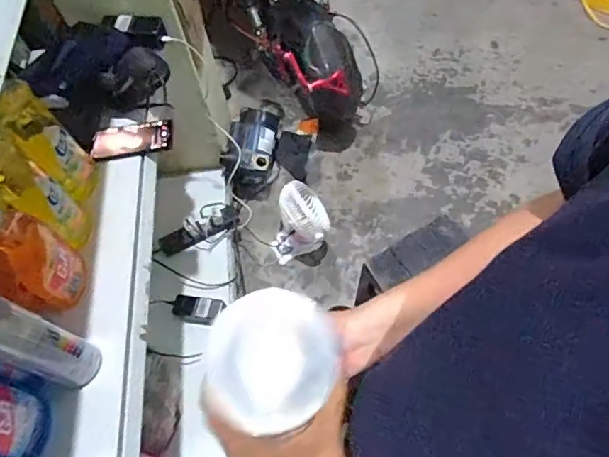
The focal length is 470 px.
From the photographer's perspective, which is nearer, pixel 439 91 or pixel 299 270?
pixel 299 270

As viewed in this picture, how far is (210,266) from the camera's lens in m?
1.317

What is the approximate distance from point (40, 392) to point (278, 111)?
122.8 cm

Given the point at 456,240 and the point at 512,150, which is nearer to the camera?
the point at 456,240

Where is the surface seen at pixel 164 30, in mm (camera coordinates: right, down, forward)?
(-297, -420, 999)

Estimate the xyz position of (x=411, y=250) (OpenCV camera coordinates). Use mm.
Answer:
(239, 49, 1060)

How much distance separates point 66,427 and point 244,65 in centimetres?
148.0

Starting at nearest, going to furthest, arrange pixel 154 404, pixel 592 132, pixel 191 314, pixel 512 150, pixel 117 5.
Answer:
pixel 592 132
pixel 117 5
pixel 154 404
pixel 191 314
pixel 512 150

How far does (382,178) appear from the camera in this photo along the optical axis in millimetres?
1555

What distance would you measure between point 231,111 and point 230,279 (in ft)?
2.102

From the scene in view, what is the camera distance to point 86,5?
96.2cm

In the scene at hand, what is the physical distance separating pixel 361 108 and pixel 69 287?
47.27 inches

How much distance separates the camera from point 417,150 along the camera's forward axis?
1606 mm

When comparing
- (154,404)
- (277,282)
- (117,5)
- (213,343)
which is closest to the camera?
(213,343)

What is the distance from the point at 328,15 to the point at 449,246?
0.783 meters

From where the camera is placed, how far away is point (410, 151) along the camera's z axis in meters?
1.605

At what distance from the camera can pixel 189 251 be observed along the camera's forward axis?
1.310 meters

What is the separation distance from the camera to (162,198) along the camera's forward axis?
1.397 m

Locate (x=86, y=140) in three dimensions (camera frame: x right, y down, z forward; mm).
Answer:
(-419, -169, 905)

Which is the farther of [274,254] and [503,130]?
[503,130]

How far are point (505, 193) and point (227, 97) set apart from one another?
0.974 metres

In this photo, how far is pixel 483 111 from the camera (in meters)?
1.676

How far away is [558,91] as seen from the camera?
1.676m
